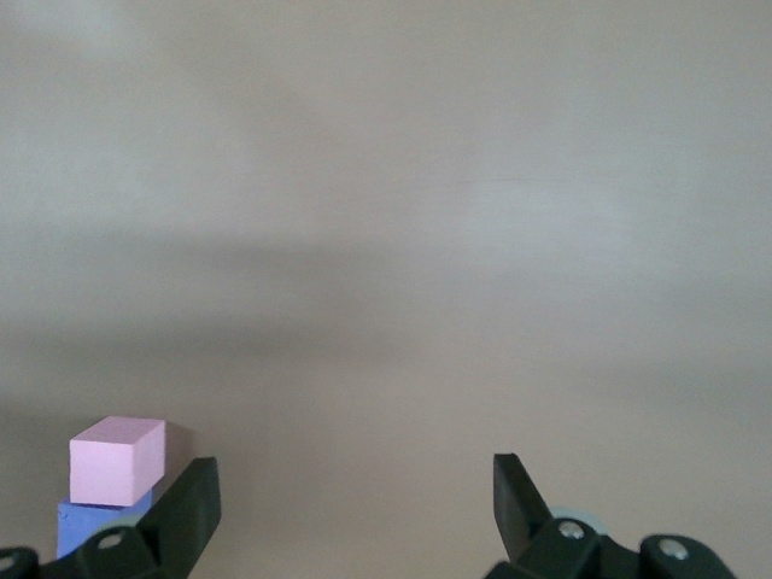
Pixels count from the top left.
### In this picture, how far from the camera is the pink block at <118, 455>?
43.0 cm

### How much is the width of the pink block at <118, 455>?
8.6 cm

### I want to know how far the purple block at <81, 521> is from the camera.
42.4 cm

